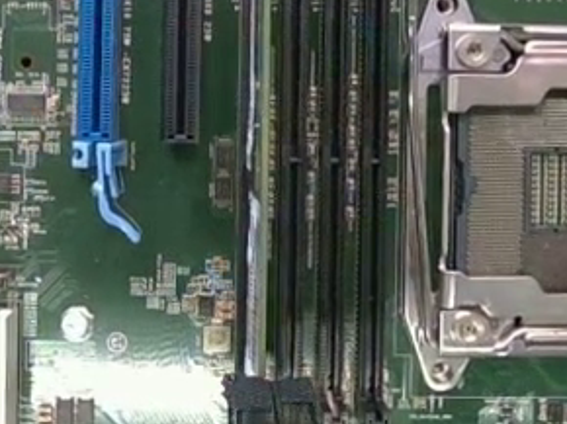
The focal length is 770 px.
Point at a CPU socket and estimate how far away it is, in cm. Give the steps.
Location: (552, 165)
Edge pixels: (564, 26), (564, 354)
Apparent size = 354 − 26 = 328 px
Physical size ≈ 8.3 cm
Distance from the camera = focal length × physical size / apparent size = 770 × 8.3 / 328 = 19.5 cm
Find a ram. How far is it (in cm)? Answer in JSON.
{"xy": [251, 127], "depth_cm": 19.6}
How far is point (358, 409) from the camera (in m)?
0.193
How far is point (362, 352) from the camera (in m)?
0.196
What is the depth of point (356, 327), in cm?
19.6
